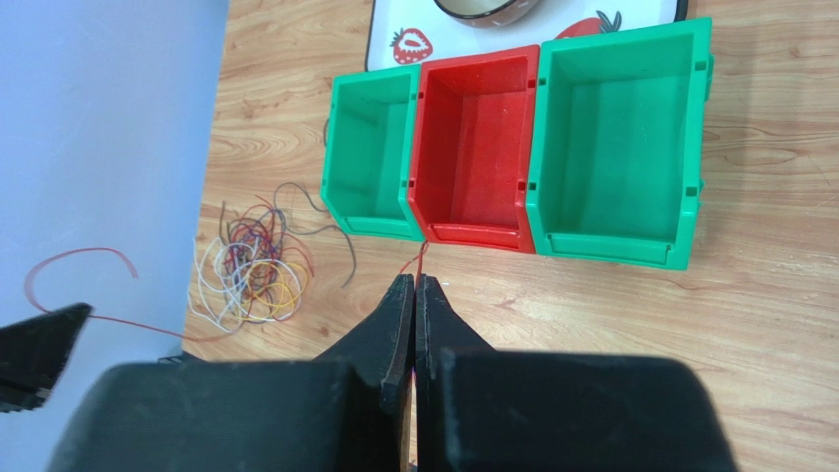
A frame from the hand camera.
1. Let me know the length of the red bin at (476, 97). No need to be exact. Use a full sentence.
End to end, the red bin at (476, 97) spans about 0.18 m.
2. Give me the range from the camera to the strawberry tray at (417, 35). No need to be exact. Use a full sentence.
From the viewpoint of this photo, the strawberry tray at (417, 35) is 0.52 m away.
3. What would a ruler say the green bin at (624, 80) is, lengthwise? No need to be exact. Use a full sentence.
Taking its longest dimension, the green bin at (624, 80) measures about 0.18 m.
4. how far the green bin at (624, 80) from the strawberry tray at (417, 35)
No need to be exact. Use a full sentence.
In the real scene, the green bin at (624, 80) and the strawberry tray at (417, 35) are separated by 0.26 m, point to point.
